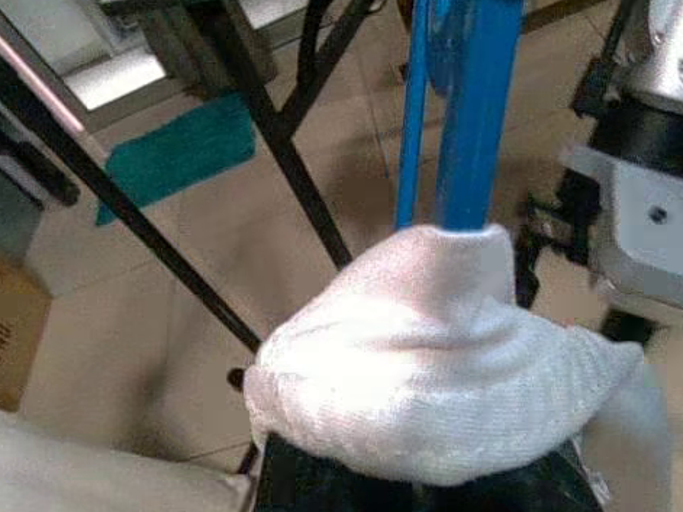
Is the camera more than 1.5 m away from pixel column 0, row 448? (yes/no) no
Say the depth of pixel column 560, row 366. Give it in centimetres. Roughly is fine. 6 cm
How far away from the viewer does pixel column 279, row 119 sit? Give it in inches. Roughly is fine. 29 in
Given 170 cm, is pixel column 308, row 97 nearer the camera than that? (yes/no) yes
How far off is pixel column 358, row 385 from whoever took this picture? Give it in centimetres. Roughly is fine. 6 cm
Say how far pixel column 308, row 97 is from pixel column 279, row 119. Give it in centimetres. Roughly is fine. 5 cm
